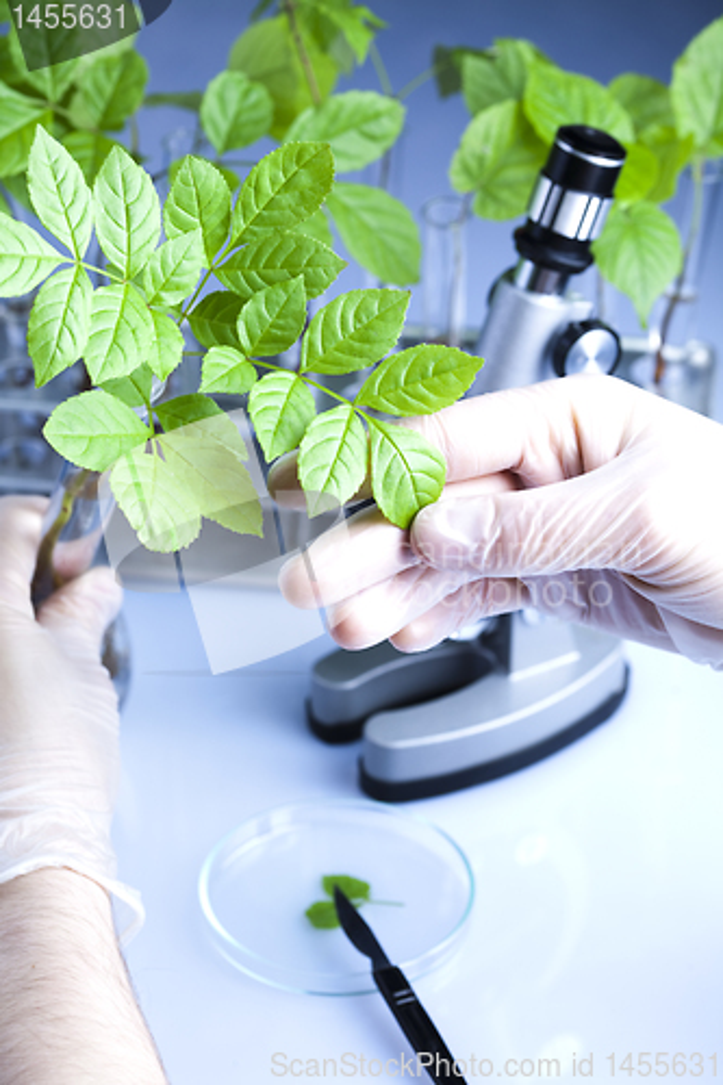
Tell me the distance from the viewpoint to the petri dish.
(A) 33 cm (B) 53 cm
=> (B) 53 cm
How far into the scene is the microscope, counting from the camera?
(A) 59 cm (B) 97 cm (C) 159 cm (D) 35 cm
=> (A) 59 cm
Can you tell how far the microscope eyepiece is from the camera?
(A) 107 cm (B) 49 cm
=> (B) 49 cm
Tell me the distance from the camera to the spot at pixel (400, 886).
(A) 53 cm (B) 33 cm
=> (A) 53 cm
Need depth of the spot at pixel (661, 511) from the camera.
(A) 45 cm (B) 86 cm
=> (A) 45 cm
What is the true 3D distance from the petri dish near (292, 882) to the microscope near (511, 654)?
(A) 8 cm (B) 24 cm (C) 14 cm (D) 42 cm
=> (C) 14 cm
